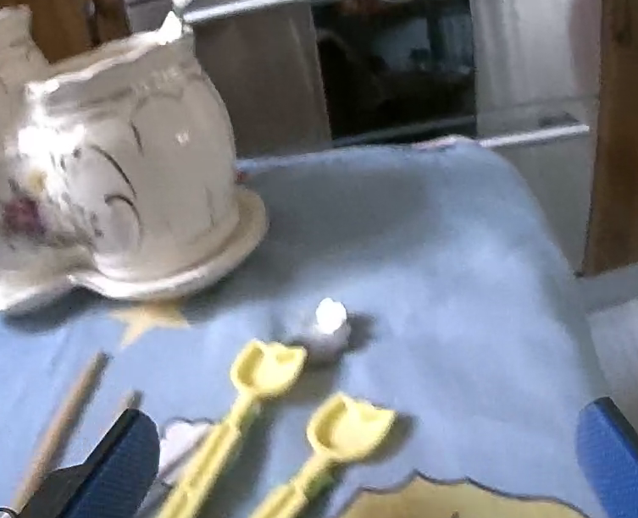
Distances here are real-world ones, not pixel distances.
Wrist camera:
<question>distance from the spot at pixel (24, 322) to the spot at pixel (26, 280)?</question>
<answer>Roughly 3cm.</answer>
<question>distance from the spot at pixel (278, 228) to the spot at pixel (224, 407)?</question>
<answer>Roughly 12cm.</answer>
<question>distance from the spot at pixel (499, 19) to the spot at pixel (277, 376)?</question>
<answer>Roughly 56cm.</answer>
